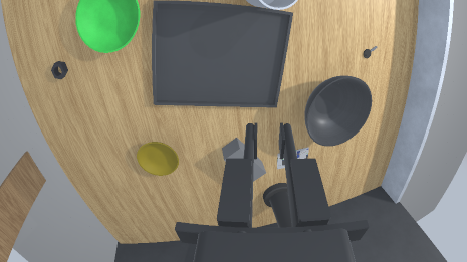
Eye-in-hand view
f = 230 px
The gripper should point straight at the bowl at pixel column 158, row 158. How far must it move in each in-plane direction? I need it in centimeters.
23.6 cm to the left and 22.6 cm down
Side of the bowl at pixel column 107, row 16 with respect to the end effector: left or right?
left
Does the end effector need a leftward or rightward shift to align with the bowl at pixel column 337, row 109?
right
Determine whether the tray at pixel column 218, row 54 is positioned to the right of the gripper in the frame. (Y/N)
N
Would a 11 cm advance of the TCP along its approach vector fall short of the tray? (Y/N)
Y
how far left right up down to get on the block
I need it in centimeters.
4.9 cm to the left and 20.3 cm down
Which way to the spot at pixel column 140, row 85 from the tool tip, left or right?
left
